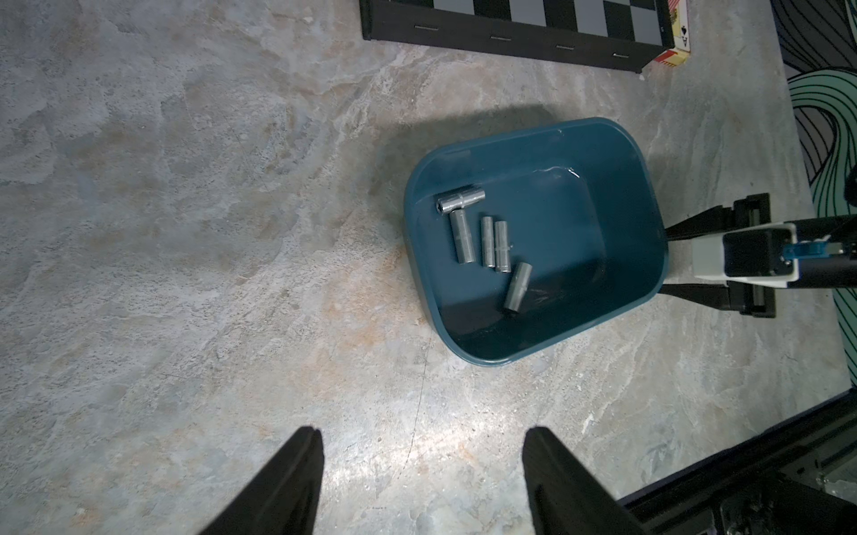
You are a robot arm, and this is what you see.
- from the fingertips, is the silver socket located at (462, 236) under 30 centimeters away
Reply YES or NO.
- YES
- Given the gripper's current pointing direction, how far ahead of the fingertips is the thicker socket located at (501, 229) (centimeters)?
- It's 22.1 centimeters.
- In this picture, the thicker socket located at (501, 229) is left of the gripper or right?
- The answer is right.
